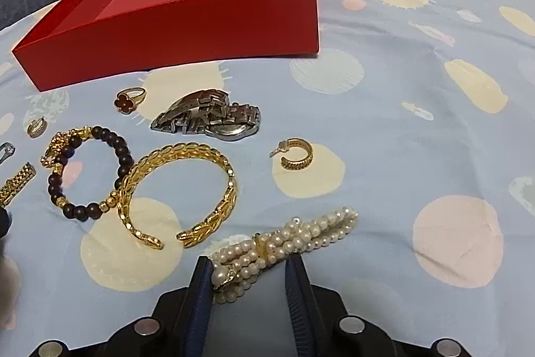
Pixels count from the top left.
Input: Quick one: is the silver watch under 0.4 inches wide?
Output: No.
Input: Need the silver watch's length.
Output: 2.0 inches.
